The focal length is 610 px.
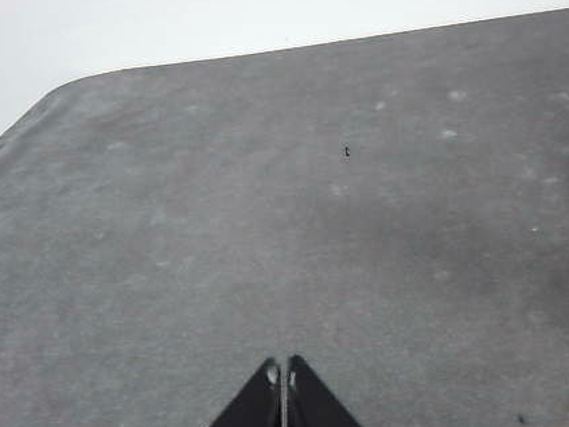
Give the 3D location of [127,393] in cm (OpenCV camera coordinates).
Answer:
(-7.4, 8.5, 28.6)

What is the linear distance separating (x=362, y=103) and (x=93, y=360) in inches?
12.57

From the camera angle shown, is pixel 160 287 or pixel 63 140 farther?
pixel 63 140

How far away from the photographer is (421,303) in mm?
302

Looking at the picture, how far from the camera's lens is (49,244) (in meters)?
0.413

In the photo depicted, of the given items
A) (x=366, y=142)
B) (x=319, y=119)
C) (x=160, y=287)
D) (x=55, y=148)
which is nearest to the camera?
(x=160, y=287)

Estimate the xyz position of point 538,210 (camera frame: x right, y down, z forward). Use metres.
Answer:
(0.145, -0.001, 0.351)

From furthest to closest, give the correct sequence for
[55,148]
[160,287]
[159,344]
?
[55,148] → [160,287] → [159,344]

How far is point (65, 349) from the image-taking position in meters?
0.320

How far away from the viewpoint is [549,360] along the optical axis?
260 millimetres

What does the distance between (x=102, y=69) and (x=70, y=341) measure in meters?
0.458

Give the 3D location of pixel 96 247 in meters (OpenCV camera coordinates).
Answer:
(-0.124, 0.022, 0.401)

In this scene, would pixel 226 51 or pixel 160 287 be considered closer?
pixel 160 287

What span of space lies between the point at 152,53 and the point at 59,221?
31.5 centimetres

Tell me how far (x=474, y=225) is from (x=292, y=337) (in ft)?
0.419

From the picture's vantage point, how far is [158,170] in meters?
0.482

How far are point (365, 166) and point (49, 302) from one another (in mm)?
224

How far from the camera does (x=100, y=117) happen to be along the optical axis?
24.33 inches

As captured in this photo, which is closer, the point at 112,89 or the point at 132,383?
the point at 132,383

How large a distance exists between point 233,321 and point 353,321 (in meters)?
0.063

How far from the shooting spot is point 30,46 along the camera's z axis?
2.309 feet

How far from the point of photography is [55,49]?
70.1cm

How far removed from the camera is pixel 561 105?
1.495 ft
